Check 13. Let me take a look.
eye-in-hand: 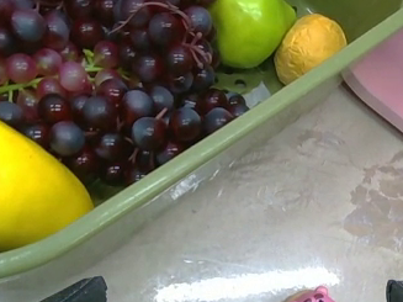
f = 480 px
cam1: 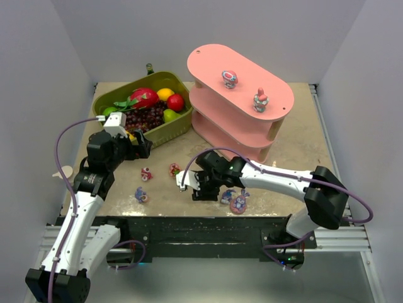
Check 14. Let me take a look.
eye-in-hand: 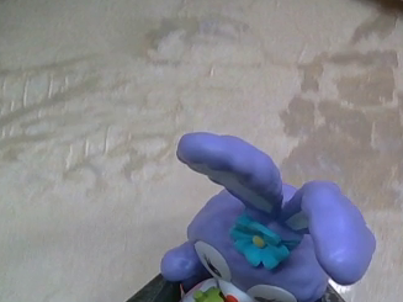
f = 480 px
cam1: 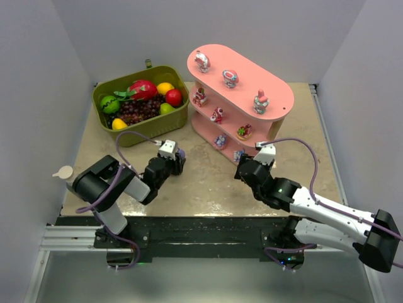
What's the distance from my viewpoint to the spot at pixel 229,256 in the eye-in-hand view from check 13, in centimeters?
37
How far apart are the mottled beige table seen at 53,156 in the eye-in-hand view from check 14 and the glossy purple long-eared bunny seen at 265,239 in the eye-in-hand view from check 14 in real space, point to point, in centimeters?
11
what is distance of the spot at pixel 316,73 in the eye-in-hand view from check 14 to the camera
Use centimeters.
21
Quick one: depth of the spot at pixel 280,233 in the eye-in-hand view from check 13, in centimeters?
38
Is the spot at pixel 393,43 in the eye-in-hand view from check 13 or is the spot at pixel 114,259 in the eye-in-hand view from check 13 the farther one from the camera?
spot at pixel 393,43 in the eye-in-hand view from check 13
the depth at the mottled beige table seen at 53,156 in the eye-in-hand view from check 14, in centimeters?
18
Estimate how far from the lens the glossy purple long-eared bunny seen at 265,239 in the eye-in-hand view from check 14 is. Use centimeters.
10
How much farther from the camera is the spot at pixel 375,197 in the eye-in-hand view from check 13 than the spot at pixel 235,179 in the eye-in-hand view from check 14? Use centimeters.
32
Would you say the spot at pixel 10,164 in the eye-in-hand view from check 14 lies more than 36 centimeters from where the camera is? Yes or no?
No.
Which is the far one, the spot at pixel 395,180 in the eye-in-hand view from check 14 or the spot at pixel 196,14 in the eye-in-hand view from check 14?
spot at pixel 196,14 in the eye-in-hand view from check 14
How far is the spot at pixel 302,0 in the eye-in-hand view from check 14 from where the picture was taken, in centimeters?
23
